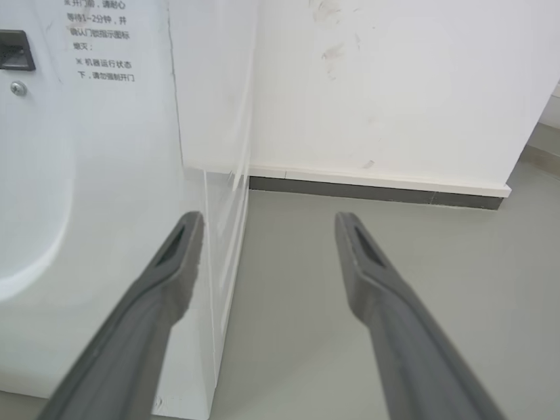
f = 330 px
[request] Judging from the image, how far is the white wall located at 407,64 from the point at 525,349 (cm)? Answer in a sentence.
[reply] The white wall located at 407,64 and the point at 525,349 sit about 59.6 centimeters from each other.
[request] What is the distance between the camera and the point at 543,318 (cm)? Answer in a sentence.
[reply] By my estimate, the point at 543,318 is 65.9 centimeters from the camera.
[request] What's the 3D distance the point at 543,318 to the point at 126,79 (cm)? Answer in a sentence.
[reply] A string stretched from the point at 543,318 to the point at 126,79 would measure 81.4 centimeters.
